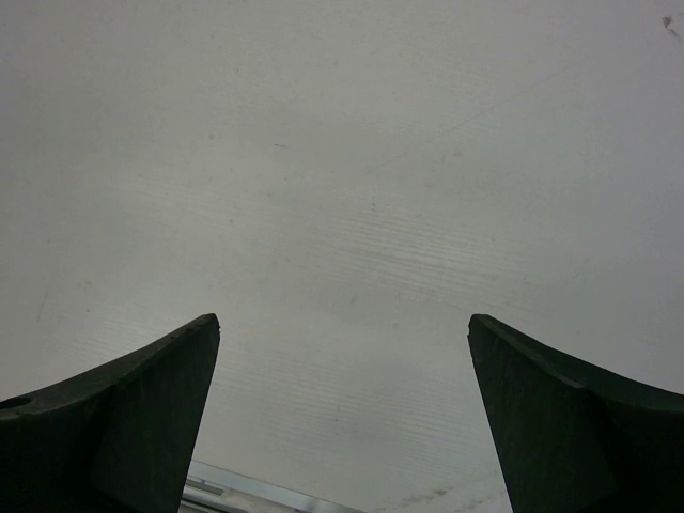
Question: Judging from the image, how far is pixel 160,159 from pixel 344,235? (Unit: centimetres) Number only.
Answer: 17.7

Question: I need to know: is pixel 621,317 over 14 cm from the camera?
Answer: yes

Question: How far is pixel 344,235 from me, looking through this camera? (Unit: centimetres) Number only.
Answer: 34.6

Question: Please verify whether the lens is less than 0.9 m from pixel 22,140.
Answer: yes

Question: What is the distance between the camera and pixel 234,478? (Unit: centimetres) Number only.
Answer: 33.4

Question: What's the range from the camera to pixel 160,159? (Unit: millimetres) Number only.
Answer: 368

